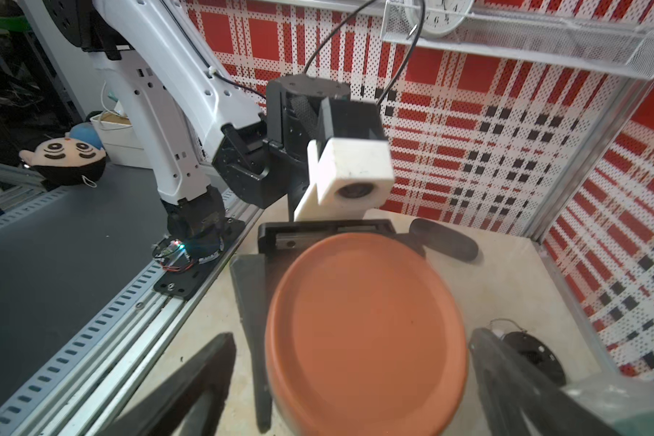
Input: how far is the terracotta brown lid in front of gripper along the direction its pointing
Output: 6 mm.
